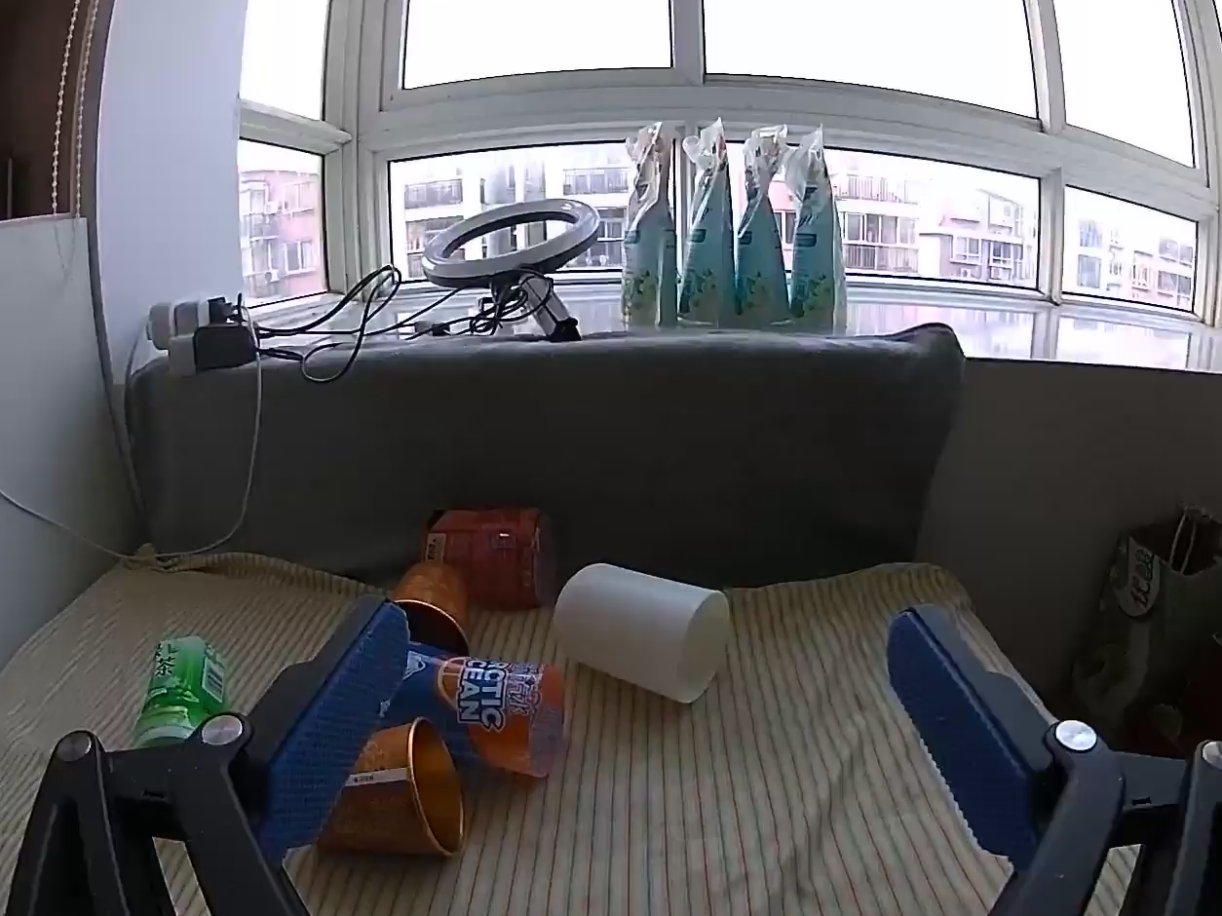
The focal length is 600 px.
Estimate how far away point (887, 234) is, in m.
1.200
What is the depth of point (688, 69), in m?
1.065
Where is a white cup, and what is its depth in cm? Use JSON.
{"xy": [652, 632], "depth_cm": 33.7}
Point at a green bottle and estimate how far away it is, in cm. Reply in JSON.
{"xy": [187, 690], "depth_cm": 25.7}
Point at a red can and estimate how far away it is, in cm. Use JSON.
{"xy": [501, 550], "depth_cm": 44.3}
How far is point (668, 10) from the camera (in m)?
1.029
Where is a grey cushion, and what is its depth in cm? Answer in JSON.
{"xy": [696, 457], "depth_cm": 49.3}
